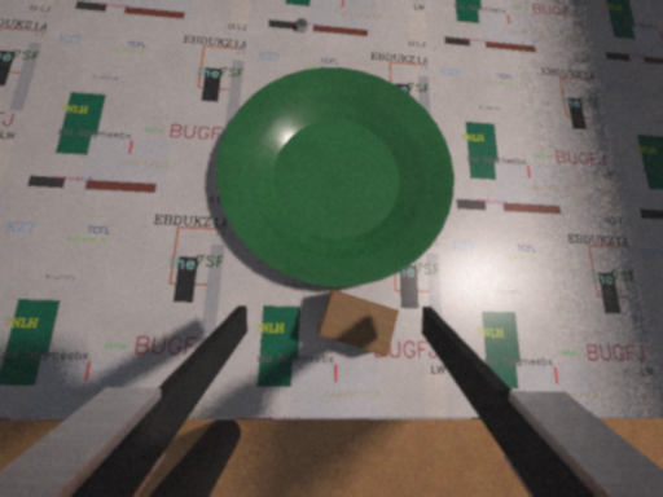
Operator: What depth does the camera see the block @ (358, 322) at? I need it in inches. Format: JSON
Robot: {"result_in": 7.2}
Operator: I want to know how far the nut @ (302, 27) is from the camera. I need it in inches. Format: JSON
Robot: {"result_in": 10.2}
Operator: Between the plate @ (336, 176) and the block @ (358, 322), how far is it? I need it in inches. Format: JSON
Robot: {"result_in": 4.5}
